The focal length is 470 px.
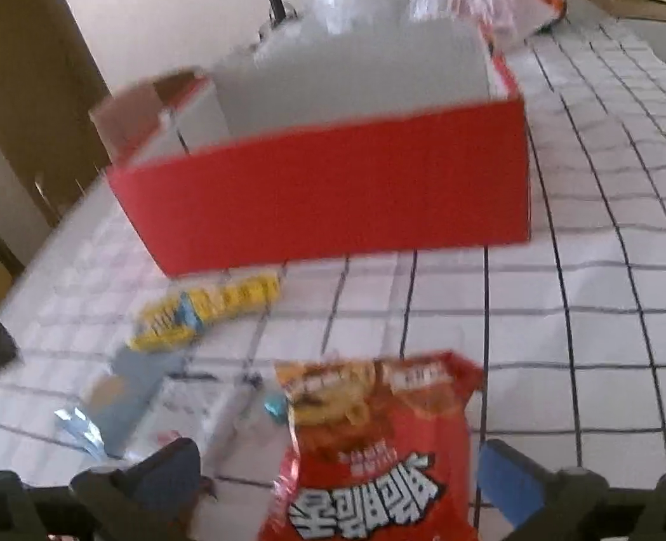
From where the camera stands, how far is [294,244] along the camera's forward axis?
0.32m

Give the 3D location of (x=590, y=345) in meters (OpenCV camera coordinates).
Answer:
(0.137, 0.036, 0.223)

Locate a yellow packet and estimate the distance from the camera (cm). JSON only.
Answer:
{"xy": [204, 308], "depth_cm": 31.3}

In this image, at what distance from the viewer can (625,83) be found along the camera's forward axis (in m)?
0.44

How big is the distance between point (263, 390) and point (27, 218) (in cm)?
223.7

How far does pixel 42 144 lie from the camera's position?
2.05 meters

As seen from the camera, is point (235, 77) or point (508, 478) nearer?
point (508, 478)

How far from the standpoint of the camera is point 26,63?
75.00 inches

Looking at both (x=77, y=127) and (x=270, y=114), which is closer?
(x=270, y=114)

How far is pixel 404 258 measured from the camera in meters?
0.31

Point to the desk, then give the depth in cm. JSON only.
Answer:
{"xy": [636, 347], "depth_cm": 21.3}

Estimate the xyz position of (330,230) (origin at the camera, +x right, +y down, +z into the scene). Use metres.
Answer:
(-0.002, -0.026, 0.310)

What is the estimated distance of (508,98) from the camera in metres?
0.22

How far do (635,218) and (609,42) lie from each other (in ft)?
1.46

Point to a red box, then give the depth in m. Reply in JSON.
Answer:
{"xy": [325, 200], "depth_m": 0.289}

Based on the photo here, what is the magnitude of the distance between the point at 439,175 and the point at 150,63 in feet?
3.92

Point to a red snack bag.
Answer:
(373,474)

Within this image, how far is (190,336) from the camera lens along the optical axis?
0.989 feet

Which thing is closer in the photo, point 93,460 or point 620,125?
point 93,460

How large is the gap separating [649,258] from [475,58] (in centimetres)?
24.4

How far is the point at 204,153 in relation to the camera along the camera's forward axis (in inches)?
10.73
